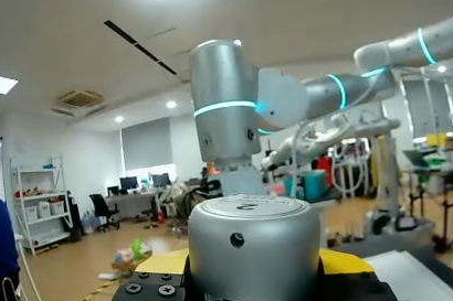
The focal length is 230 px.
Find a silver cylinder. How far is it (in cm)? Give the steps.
Pixel: (224, 82)
Endpoints: (193, 104), (255, 101)
Size in pixels = √((255 - 193)² + (104 - 101)²) = 62 px
True size ≈ 9.5 cm
Distance = focal length · true size / size in pixels = 230 · 9.5 / 62 = 35.2 cm
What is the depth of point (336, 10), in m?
2.297
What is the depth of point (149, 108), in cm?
449.9
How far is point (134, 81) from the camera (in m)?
3.311
